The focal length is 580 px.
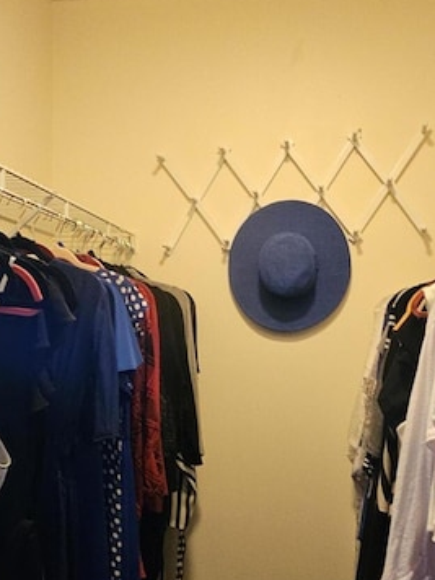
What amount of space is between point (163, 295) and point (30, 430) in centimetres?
73

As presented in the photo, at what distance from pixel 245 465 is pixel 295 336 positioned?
49 centimetres

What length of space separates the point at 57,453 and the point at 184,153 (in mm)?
1259

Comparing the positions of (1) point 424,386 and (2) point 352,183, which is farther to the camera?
(2) point 352,183

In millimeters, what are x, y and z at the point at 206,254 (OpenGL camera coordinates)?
(-45, 99, -2065)

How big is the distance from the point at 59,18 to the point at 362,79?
3.49 ft

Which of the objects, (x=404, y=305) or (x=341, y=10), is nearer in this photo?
(x=404, y=305)

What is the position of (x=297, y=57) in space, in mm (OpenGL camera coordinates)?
(251, 718, -2055)

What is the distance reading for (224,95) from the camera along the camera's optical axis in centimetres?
209

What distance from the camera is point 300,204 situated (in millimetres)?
1991

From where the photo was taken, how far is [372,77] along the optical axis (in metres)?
2.01

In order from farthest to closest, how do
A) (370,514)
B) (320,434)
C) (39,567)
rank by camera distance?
(320,434), (370,514), (39,567)

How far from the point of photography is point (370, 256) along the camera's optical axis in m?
1.98

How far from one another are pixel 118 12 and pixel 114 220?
0.69 metres

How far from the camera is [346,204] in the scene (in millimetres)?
2002

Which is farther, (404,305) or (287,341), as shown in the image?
(287,341)

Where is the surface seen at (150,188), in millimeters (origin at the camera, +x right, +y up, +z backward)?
(-240, 330, -2110)

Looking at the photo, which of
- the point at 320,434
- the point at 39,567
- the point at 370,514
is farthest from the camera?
the point at 320,434

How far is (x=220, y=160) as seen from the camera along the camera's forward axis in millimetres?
2079

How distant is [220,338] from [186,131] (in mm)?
714

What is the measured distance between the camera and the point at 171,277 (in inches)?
82.2

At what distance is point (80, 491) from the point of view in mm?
1192

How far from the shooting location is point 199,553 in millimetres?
1970
